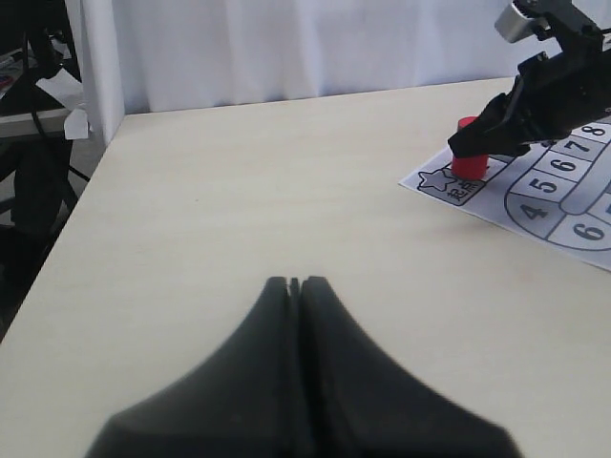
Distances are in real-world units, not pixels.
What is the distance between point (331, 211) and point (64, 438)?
0.275 m

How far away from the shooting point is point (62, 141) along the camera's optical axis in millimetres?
773

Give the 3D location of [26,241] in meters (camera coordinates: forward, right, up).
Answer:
(1.061, -0.620, -0.076)

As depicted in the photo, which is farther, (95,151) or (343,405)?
(95,151)

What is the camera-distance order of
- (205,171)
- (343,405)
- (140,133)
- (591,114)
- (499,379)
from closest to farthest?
1. (343,405)
2. (499,379)
3. (591,114)
4. (205,171)
5. (140,133)

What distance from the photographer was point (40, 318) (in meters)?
0.383

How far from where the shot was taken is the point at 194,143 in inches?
23.81

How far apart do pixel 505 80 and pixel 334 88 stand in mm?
245

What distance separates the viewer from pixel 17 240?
1.065 metres

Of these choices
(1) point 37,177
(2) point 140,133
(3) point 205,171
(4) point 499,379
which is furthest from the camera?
(1) point 37,177

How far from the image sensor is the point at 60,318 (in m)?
0.381

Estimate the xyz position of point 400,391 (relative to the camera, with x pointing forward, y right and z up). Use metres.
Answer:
(0.069, 0.014, -0.027)

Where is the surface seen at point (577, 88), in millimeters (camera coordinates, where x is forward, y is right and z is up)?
(326, 188, 82)

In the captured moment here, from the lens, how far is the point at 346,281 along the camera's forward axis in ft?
1.223

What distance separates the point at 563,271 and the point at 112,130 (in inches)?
22.22

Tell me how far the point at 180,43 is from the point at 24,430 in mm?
496

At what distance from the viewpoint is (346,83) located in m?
0.687

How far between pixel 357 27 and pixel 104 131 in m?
0.368

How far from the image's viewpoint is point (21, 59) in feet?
2.813

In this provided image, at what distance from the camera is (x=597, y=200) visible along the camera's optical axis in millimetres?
420

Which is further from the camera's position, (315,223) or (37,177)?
(37,177)

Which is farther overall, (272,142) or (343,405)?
(272,142)

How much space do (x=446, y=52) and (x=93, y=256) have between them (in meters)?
0.525
